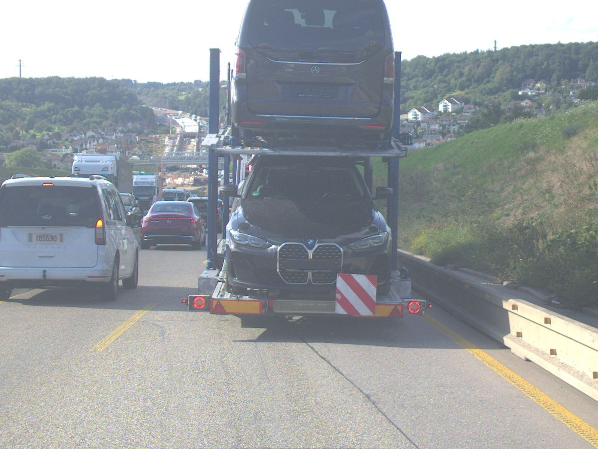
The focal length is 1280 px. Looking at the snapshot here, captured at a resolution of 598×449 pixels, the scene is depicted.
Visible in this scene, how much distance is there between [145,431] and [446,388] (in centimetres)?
291

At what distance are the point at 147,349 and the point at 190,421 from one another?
13.8 ft

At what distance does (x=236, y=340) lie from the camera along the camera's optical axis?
13743mm

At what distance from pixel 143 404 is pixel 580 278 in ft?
33.9

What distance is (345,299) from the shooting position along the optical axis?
15.0 m

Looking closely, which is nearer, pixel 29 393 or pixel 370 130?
pixel 29 393

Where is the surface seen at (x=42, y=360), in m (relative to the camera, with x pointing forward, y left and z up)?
(11.94, 2.39, -1.26)

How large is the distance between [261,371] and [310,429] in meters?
2.82

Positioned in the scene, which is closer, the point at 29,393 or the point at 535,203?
the point at 29,393

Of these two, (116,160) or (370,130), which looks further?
(116,160)

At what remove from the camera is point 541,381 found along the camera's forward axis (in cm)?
1085

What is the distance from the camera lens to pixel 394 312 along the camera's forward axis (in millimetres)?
13509

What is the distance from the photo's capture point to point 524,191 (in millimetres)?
51714

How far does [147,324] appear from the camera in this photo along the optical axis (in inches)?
610

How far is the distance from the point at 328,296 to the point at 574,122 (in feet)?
162

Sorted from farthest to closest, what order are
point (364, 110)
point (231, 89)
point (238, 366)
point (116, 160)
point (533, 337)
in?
point (116, 160)
point (231, 89)
point (364, 110)
point (533, 337)
point (238, 366)

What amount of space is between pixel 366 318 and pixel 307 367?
1722 millimetres

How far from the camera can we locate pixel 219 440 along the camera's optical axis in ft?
26.4

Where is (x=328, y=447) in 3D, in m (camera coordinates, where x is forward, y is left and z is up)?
(7.87, -0.18, -1.36)

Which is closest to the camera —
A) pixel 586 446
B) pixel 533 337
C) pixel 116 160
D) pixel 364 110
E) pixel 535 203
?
pixel 586 446

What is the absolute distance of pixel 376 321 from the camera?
13544 millimetres

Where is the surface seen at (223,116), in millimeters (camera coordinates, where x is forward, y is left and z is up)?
(16790, 995, 1410)

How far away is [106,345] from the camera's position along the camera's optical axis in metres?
13.2
